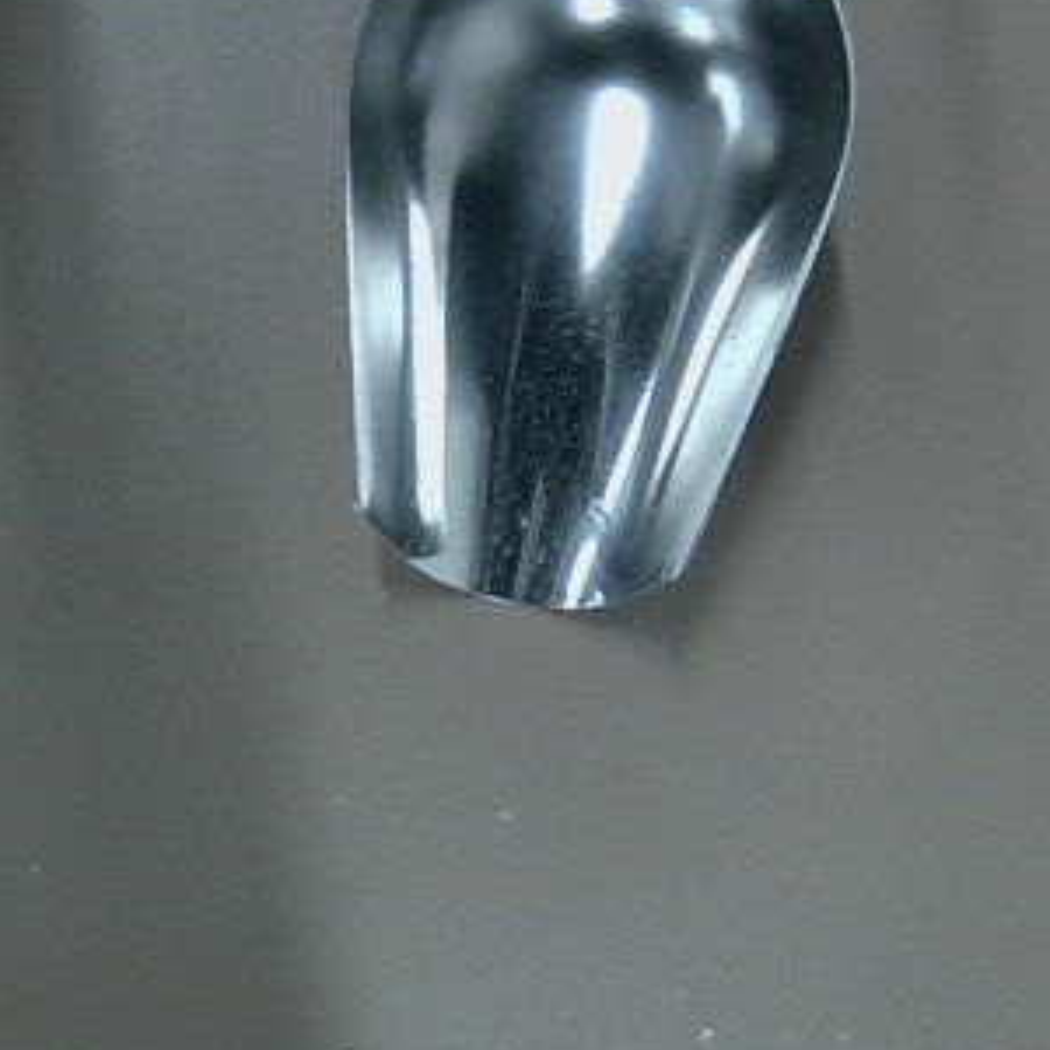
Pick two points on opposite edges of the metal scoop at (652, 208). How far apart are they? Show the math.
Actual size ≈ 9.5 cm
Edges: (351, 208), (827, 208)
Apparent size = 827 - 351 = 476 px
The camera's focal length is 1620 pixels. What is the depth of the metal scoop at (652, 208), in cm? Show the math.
Depth = focal length * actual size / apparent size = 1620 * 9.5 / 476 = 32.3 cm
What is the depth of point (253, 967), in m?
0.352
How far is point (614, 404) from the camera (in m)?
0.331
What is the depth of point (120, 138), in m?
0.349
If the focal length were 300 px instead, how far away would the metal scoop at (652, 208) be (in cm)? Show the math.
Depth = focal length * actual size / apparent size = 300 * 9.5 / 476 = 6.0 cm
